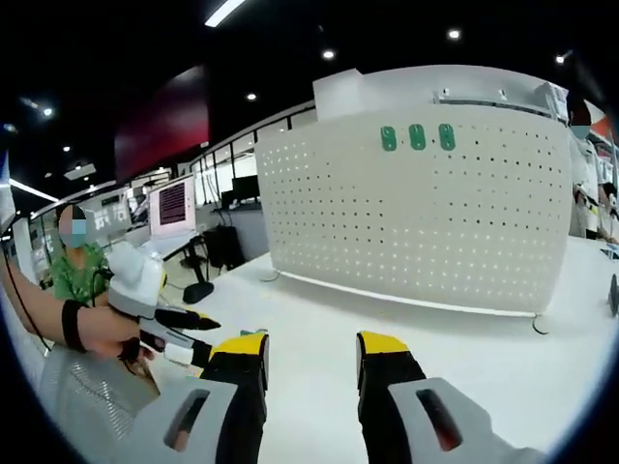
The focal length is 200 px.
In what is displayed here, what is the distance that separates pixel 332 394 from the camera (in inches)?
8.18

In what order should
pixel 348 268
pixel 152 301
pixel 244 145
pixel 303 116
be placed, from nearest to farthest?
1. pixel 152 301
2. pixel 348 268
3. pixel 303 116
4. pixel 244 145

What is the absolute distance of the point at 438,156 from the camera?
263 millimetres

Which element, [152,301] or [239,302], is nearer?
[152,301]

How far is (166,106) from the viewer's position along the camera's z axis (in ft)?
1.602

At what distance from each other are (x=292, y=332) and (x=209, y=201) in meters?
6.082

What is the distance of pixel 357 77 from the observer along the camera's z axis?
6.855 feet

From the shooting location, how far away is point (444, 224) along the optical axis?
0.293m

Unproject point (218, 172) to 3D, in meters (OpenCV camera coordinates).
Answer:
(-2.831, -2.005, 5.447)

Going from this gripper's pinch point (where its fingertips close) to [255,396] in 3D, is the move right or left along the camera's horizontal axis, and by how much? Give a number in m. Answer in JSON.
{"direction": "left", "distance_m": 0.030}

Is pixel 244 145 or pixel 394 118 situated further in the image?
pixel 244 145

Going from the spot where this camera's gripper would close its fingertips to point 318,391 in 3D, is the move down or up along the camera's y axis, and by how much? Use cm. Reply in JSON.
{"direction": "down", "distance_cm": 14.5}

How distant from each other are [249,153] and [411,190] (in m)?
5.072

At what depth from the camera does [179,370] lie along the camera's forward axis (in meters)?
0.236

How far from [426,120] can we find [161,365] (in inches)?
24.42

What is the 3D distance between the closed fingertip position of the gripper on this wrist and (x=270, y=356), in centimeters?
22.1

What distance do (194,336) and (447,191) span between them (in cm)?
53.1

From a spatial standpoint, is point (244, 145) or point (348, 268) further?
point (244, 145)

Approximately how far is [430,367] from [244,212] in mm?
2376

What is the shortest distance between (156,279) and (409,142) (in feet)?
1.328

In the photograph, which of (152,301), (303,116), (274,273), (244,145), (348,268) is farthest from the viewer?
(244,145)

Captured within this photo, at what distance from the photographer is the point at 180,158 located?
0.590 m

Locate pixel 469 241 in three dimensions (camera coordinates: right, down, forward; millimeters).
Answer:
(264, 3, 271)

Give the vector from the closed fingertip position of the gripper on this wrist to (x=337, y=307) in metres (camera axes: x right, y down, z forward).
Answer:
(0.039, 0.084, 0.271)

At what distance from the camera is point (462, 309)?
303mm

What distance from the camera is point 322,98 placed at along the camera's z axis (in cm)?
242.1

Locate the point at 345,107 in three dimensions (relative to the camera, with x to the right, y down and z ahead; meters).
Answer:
(0.442, -1.754, 2.295)
